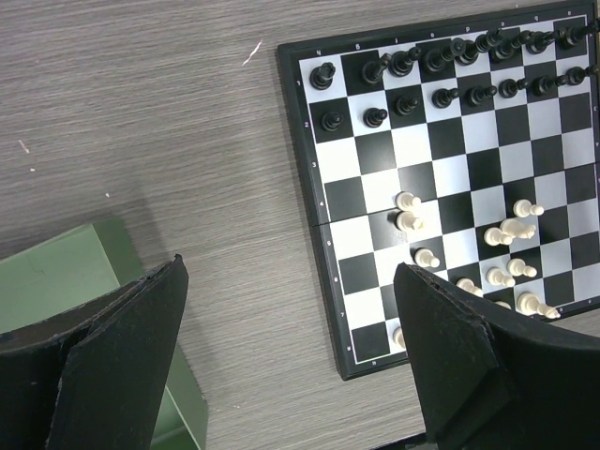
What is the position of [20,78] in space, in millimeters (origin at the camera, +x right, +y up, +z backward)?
(-205, 108, -266)

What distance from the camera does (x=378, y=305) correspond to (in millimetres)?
316

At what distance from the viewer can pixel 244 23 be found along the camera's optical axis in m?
0.28

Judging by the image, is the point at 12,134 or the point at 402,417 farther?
the point at 402,417

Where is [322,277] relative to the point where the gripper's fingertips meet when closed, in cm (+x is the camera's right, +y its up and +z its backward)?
(2.2, -2.4, -16.0)

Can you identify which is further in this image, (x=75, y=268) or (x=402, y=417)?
(x=402, y=417)

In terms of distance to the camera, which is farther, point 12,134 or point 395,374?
point 395,374

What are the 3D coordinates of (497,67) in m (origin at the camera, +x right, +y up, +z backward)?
(0.164, 0.133, -0.305)

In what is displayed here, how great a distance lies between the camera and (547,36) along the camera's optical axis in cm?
30.0

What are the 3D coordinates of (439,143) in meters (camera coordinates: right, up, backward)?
(0.115, 0.069, -0.306)

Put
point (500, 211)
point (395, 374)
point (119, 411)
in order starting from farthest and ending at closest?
point (395, 374) > point (500, 211) > point (119, 411)

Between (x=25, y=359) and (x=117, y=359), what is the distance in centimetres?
3.2

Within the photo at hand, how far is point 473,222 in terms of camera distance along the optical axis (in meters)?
0.32

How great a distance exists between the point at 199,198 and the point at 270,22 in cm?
15.0

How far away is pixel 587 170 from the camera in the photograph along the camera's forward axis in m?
0.33

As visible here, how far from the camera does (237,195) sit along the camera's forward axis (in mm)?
302

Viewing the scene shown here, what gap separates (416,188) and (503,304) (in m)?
0.14

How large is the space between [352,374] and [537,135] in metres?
0.27

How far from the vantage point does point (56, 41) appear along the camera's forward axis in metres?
0.27

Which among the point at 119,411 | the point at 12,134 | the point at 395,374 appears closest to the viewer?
the point at 119,411

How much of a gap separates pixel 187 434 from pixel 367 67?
0.34 meters

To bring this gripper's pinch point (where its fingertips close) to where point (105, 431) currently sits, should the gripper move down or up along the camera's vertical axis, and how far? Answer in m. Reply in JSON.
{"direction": "down", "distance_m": 0.030}

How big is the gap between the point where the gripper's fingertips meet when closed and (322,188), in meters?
0.16

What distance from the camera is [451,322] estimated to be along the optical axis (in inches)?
3.83

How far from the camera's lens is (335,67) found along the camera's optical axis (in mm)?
273

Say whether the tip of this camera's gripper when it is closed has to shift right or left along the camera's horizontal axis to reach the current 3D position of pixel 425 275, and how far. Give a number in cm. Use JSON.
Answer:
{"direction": "right", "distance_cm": 4.4}

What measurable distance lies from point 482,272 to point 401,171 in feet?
0.39
